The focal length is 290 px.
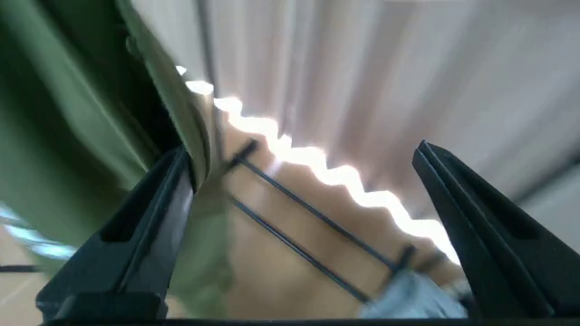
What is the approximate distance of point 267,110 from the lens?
3.404 feet

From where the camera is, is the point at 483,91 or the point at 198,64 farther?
the point at 198,64

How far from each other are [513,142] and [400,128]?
0.800 feet

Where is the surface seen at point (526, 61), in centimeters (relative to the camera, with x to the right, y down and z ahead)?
(42.1, -18.2, 52.5)

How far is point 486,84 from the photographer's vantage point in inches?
23.17

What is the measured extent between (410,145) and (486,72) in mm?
272

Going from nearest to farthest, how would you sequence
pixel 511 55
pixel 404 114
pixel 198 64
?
pixel 511 55
pixel 404 114
pixel 198 64

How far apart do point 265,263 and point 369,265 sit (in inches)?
12.82

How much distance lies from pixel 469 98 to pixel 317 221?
57.5 centimetres

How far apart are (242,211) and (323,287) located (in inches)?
14.03

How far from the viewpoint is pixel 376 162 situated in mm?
920

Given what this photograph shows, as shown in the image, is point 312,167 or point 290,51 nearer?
point 290,51

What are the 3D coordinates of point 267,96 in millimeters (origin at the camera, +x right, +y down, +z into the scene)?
(-70, -223, 989)

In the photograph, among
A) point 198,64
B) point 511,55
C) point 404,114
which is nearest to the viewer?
point 511,55

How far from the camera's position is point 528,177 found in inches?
26.61

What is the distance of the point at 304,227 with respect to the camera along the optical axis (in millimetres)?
981

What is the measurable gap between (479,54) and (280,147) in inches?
28.32

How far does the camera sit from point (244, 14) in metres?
0.79

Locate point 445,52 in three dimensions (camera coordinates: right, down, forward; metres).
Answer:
(0.311, -0.220, 0.587)

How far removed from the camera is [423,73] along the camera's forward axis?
0.64 metres

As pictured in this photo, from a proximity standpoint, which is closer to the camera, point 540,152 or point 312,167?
point 540,152

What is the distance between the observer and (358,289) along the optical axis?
90.1 centimetres

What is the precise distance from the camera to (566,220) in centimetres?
70.3
